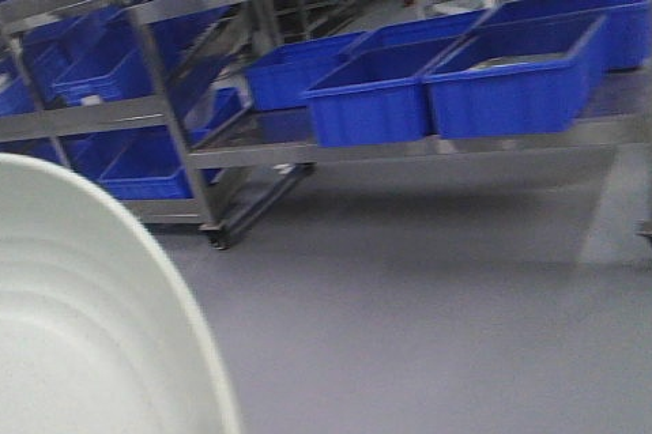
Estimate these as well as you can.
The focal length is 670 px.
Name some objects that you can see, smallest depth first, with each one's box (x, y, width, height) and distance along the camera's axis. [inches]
- blue plastic bin: [425, 16, 182, 123], 61.8 in
- blue plastic bin: [305, 38, 150, 109], 70.3 in
- blue plastic bin: [340, 11, 147, 50], 85.4 in
- blue plastic bin: [53, 26, 98, 80], 97.6 in
- blue plastic bin: [245, 33, 117, 77], 97.9 in
- blue plastic bin: [191, 87, 51, 57], 111.3 in
- blue plastic bin: [98, 128, 93, 72], 118.0 in

